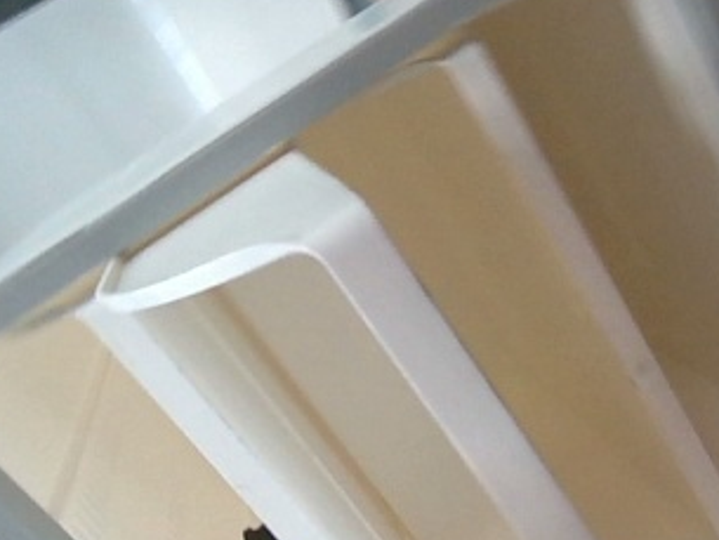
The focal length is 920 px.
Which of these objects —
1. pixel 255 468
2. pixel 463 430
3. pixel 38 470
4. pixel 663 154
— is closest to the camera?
pixel 463 430

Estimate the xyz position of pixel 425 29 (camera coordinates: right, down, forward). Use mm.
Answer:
(20, -69, 272)

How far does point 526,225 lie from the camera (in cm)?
33.8

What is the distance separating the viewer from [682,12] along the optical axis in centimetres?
29.4

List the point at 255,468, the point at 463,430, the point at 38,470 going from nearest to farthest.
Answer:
the point at 463,430
the point at 255,468
the point at 38,470

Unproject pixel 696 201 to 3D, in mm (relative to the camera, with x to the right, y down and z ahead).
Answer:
(137, -28, 360)

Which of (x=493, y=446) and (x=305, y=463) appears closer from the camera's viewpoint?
(x=493, y=446)

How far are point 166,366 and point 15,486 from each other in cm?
6.6

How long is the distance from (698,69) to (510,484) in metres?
0.162

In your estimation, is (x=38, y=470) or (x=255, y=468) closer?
(x=255, y=468)

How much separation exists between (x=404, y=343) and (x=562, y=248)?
0.106 m

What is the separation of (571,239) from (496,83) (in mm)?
58

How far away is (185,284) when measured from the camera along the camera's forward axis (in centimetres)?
25.0

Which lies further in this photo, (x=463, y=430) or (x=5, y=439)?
(x=5, y=439)

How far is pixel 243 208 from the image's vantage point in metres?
0.260

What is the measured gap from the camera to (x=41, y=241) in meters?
0.318

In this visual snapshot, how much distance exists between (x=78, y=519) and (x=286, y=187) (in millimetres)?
153

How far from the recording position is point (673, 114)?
33.3 centimetres

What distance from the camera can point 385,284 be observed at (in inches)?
8.57

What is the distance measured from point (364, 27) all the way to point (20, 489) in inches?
7.21

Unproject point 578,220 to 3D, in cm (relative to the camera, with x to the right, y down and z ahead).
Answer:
(7.4, -1.7, 30.5)

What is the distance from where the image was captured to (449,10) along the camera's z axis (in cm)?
27.2

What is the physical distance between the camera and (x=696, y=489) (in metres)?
0.340
